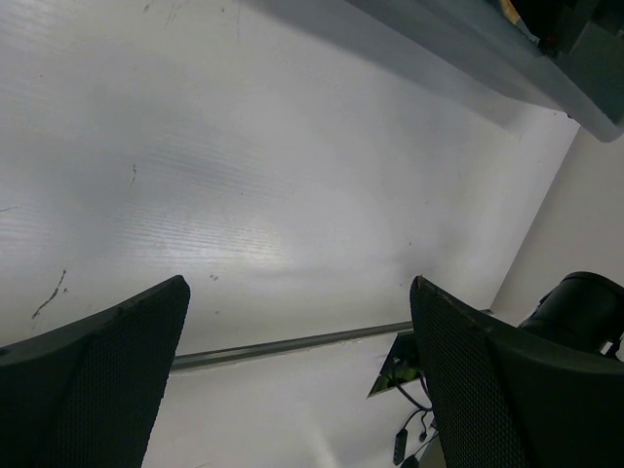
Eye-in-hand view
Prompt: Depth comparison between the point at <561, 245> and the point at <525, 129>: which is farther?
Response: the point at <561, 245>

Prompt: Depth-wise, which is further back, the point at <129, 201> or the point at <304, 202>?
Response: the point at <304, 202>

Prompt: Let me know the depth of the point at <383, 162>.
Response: approximately 16.8 inches

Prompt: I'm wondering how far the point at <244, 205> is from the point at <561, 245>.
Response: approximately 28.4 inches

